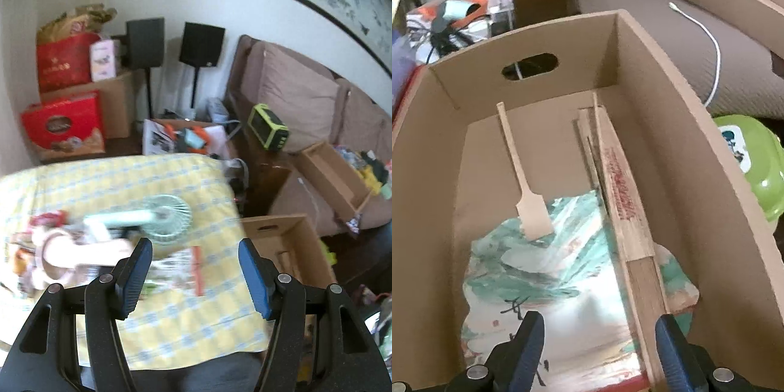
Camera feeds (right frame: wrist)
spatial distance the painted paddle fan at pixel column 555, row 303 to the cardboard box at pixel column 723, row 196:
15.0 cm
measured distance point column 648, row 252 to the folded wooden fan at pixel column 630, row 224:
2.8 cm
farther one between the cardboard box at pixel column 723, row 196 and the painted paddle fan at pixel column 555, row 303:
the painted paddle fan
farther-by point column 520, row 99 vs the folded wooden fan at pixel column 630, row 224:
11.9 cm
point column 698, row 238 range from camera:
19.7 cm
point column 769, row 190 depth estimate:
34.7 cm
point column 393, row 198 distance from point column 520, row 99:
21.6 cm
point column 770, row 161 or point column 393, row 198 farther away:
point column 770, row 161
